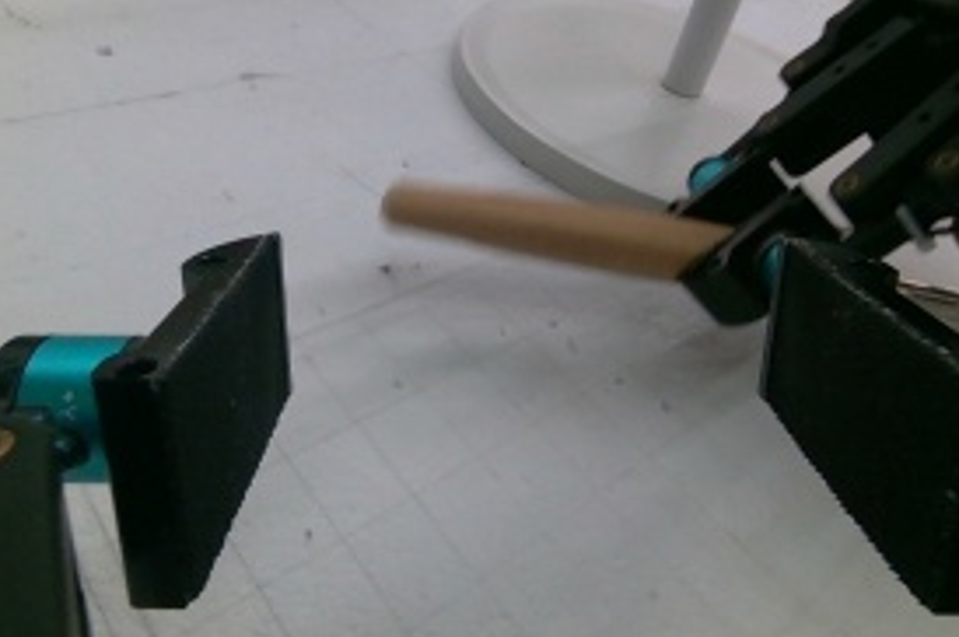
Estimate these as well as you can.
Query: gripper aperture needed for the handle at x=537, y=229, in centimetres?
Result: It's about 1.7 centimetres across.
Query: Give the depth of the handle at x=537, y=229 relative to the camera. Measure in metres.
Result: Estimated at 0.210 metres.
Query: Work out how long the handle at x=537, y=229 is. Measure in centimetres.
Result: Probably 9.0 centimetres.
